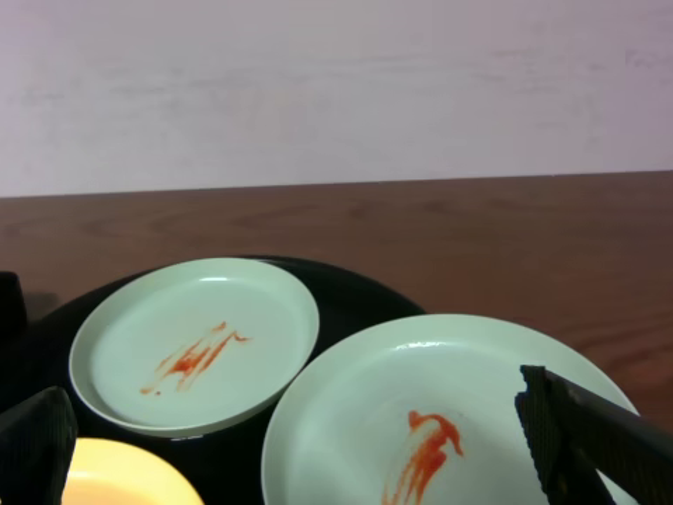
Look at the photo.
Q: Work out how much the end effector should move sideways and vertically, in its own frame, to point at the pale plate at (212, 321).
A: The gripper should go 0.062 m to the left and 0.139 m down.
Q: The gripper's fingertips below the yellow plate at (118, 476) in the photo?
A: No.
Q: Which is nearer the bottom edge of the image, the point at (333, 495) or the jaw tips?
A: The point at (333, 495) is nearer the bottom of the image than the jaw tips.
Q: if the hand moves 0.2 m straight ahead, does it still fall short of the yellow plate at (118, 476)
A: no
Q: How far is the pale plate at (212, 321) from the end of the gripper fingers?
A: roughly 0.290 m
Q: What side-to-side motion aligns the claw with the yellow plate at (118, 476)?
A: I'd say 0.095 m to the left.
